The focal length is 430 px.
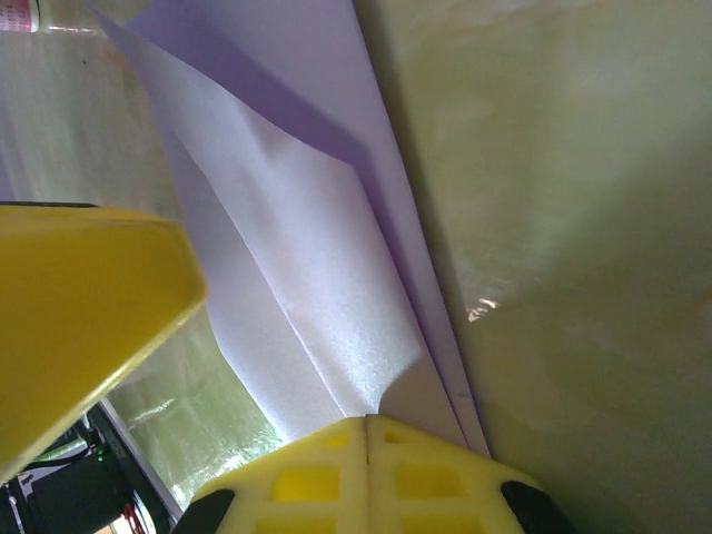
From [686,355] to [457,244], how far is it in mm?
31

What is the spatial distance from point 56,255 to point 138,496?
35.4 cm

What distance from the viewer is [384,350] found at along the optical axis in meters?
0.083

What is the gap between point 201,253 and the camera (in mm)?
133

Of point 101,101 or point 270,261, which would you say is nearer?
point 270,261

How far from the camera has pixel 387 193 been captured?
0.073m

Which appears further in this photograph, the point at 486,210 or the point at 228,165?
the point at 228,165

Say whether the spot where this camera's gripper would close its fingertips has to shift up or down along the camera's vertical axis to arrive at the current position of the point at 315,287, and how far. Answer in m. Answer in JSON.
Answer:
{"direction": "up", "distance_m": 0.032}

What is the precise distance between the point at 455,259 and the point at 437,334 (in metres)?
0.014

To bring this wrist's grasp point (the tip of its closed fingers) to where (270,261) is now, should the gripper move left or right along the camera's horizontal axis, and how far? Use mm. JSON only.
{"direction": "left", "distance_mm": 23}

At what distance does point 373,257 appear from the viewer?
7.8 cm

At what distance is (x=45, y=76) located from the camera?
22.8 centimetres

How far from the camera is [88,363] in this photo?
0.207 ft

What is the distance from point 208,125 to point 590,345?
0.095 metres

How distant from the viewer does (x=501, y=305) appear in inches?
2.51

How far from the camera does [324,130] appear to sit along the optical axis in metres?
0.079

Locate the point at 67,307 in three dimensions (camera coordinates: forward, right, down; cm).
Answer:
(6.1, -4.2, 0.6)

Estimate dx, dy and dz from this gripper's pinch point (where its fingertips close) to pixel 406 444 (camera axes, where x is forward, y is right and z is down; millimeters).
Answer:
(-16, 7, -5)

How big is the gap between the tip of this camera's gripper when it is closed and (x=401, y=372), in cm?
2.1

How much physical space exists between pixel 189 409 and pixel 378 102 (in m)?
0.177

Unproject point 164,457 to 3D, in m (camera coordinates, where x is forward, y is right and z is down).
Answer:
(0.268, -0.122, 0.119)

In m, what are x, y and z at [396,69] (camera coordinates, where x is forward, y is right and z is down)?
(0.066, 0.006, -0.030)

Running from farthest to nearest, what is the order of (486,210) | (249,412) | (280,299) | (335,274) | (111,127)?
1. (111,127)
2. (249,412)
3. (280,299)
4. (335,274)
5. (486,210)

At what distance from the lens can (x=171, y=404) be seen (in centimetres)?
21.8

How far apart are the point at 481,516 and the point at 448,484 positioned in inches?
0.53

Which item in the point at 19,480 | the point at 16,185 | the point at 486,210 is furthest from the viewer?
the point at 16,185
